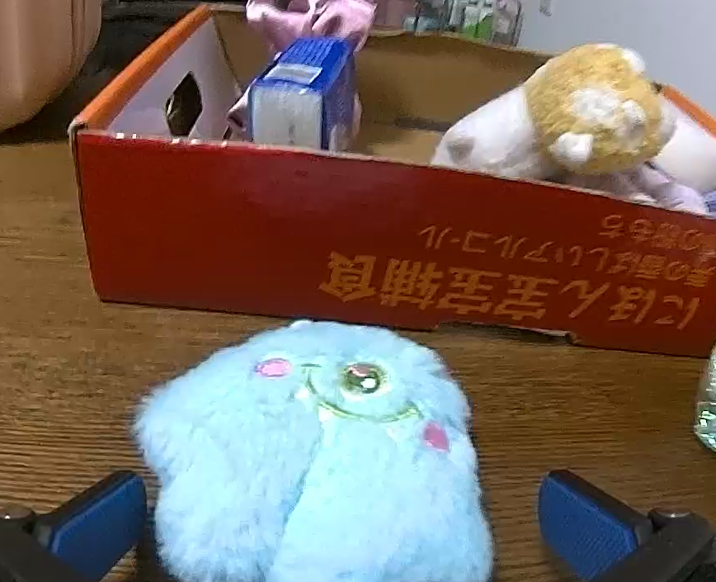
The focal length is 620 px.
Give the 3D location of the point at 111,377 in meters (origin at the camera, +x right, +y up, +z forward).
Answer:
(-0.082, -0.028, 0.193)

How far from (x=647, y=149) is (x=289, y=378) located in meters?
0.179

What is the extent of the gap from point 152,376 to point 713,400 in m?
0.201

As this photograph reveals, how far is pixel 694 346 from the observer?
243mm

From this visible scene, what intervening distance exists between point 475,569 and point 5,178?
0.978 ft

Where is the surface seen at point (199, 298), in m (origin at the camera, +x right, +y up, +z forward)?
(-0.058, -0.002, 0.221)

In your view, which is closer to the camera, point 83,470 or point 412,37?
point 83,470

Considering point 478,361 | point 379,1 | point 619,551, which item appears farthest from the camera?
point 379,1

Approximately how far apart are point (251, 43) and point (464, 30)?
1542 millimetres

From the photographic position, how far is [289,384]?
146mm

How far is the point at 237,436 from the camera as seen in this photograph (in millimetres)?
137

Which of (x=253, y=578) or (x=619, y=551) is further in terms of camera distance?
(x=253, y=578)

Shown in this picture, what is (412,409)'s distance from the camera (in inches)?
5.89

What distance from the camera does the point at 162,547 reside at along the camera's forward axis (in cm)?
12.7

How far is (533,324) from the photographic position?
0.762 ft

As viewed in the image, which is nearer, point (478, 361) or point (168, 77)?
point (478, 361)

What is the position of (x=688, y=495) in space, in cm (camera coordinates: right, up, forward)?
(11.5, -6.9, 18.4)

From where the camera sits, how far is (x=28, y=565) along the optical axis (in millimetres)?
73

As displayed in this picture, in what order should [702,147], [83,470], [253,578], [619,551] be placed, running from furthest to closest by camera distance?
[702,147], [83,470], [253,578], [619,551]

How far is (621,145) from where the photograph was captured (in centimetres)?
22.9

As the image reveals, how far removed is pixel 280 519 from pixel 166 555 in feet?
0.092

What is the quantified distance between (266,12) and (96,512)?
28.7 cm

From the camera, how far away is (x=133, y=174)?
7.43 inches
